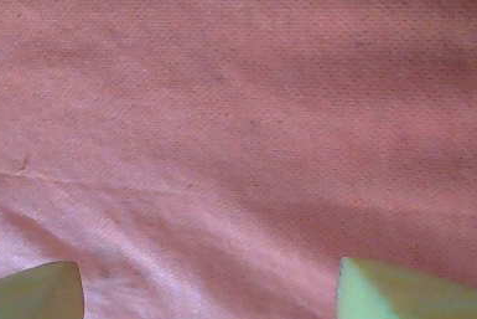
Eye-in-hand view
### How much more forward travel do the fingers need to be level with the cloth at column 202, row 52? Roughly is fine.
7cm

### To point my fingers straight at the cloth, up or down in my image?
up

